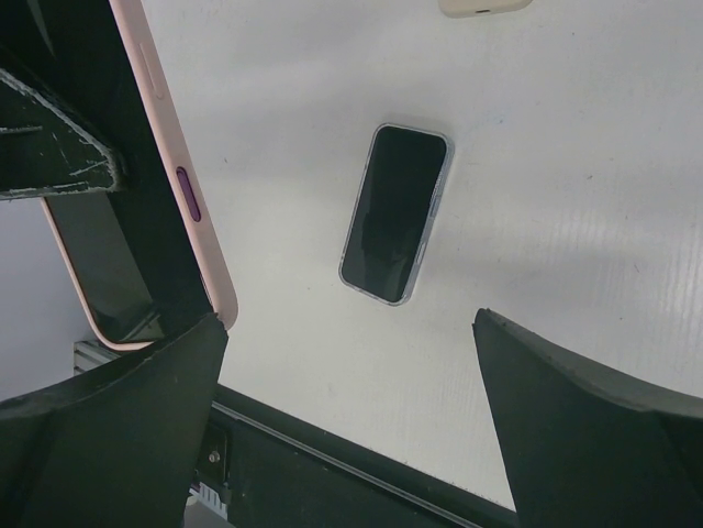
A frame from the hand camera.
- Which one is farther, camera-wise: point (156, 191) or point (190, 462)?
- Farther: point (156, 191)
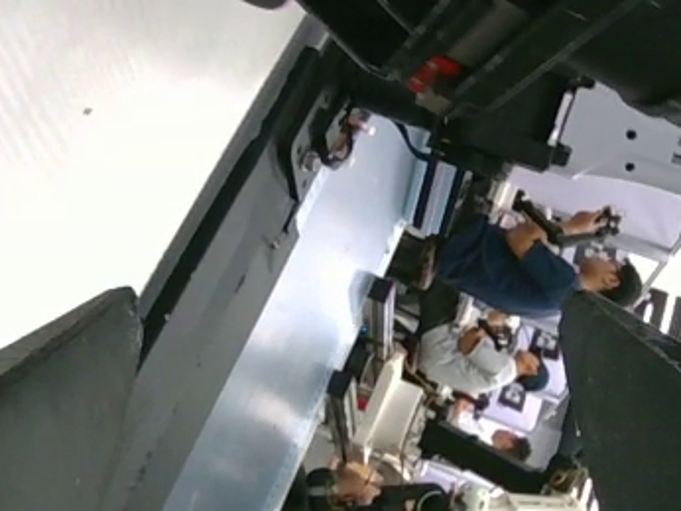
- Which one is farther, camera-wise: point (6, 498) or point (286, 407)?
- Farther: point (286, 407)
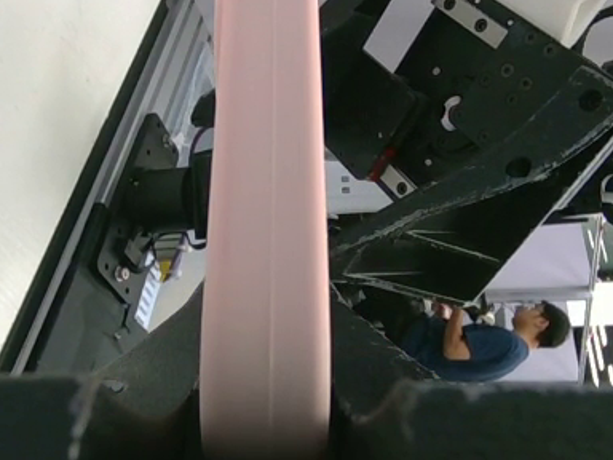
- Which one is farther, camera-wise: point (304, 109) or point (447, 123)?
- Farther: point (447, 123)
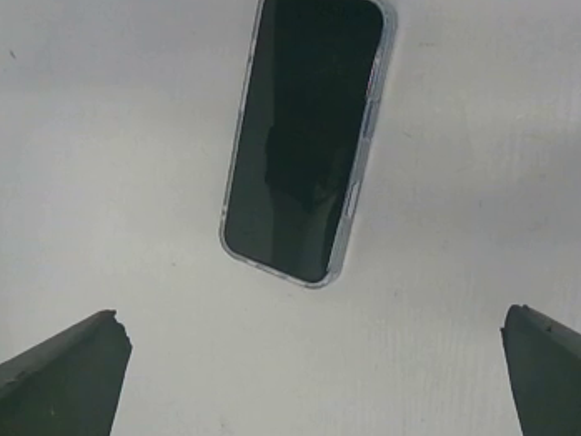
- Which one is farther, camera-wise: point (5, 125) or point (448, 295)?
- Farther: point (5, 125)
